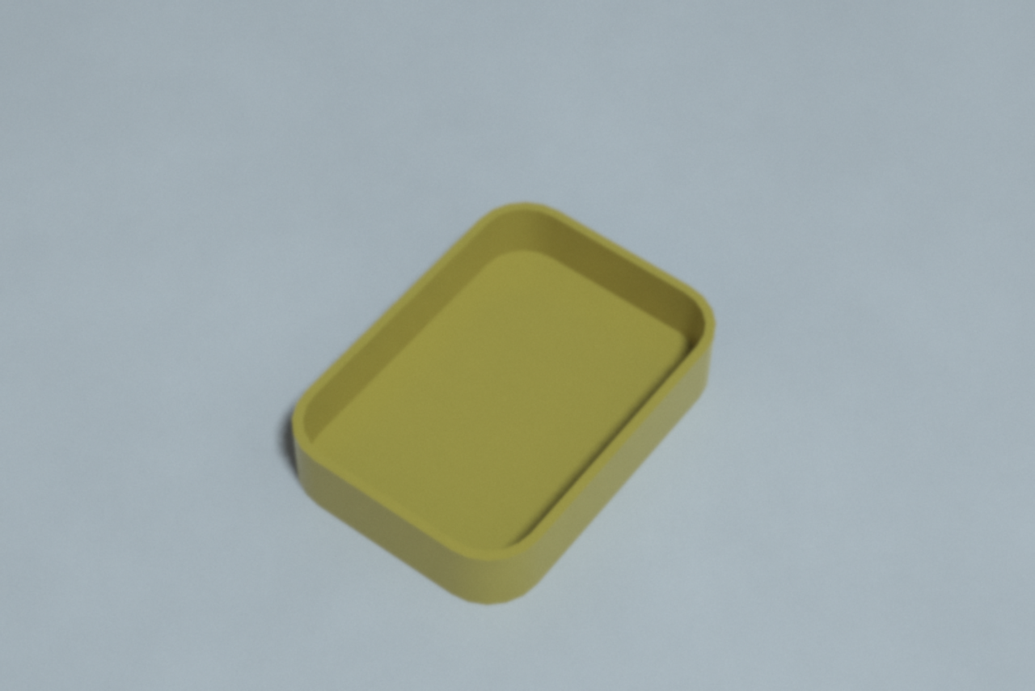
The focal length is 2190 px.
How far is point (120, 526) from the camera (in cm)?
48.5
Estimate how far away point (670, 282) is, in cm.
50.6
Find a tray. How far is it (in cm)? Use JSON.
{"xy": [504, 400], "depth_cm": 50.4}
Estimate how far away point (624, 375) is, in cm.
50.9
